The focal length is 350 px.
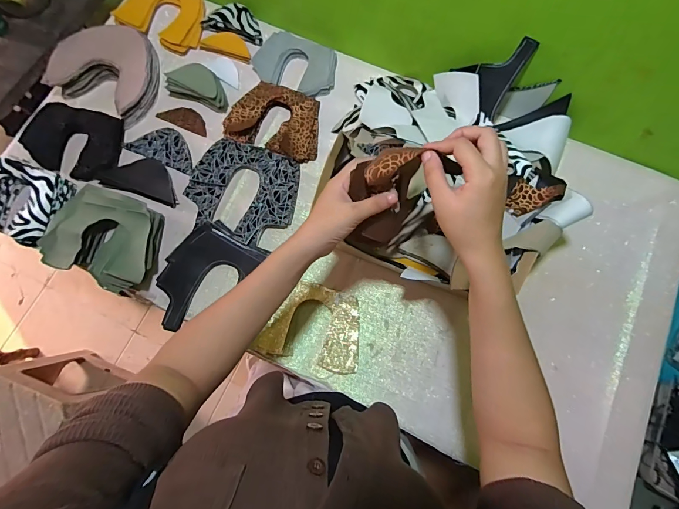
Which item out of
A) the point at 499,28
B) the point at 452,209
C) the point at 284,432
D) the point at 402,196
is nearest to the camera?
the point at 284,432

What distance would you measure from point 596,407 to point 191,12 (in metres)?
1.031

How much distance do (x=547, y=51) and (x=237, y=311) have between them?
59.0 centimetres

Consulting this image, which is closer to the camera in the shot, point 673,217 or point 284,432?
point 284,432

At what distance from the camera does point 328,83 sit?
68.1cm

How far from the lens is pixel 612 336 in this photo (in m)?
0.558

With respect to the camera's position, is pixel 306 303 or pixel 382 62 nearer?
pixel 306 303

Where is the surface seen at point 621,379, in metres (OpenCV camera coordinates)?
(0.442, 0.196, 0.552)

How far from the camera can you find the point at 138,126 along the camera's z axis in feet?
2.261

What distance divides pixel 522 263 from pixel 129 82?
753 millimetres

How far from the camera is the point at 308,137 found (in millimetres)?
657

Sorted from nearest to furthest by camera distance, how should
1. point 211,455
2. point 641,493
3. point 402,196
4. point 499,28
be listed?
1. point 211,455
2. point 402,196
3. point 499,28
4. point 641,493

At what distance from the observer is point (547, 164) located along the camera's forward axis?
59.5cm

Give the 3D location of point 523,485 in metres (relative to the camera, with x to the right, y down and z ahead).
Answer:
(0.147, 0.185, 0.282)

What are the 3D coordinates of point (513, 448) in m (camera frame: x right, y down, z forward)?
(0.162, 0.180, 0.328)

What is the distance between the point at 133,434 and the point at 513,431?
12.71 inches

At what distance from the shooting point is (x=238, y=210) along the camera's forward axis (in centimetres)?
64.3

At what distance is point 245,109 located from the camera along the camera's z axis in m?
0.664

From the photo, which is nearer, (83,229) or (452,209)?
(452,209)

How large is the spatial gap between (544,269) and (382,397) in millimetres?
361

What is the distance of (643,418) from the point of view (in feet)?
1.751

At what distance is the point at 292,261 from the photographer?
1.229 ft
